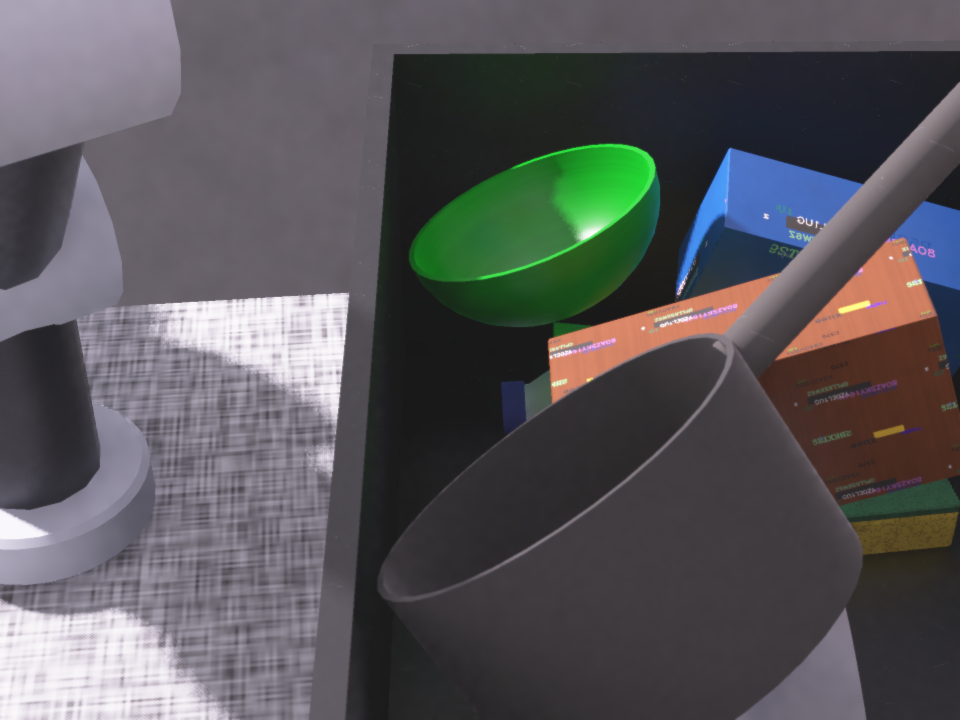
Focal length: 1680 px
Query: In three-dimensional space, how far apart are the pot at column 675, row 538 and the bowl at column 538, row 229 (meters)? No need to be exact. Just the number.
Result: 0.39
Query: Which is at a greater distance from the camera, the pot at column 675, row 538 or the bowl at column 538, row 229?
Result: bowl
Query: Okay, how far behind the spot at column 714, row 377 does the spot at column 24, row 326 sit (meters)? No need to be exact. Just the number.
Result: 0.16
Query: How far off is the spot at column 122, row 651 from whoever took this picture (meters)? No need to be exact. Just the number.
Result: 0.89
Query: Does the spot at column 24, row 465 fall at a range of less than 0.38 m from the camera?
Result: No
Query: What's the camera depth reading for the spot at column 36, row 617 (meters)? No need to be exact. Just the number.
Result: 0.91
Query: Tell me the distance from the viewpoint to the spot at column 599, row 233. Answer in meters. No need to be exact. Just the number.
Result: 0.83
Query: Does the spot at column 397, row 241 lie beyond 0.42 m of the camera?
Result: Yes
